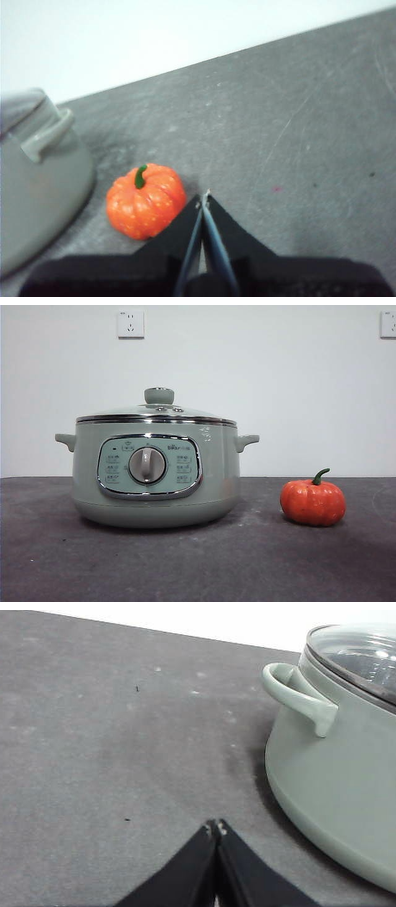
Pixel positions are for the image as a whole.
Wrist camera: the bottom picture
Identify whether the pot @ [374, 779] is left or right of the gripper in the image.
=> Right, no doubt.
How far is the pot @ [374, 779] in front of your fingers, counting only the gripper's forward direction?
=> About 110 millimetres, forward only.
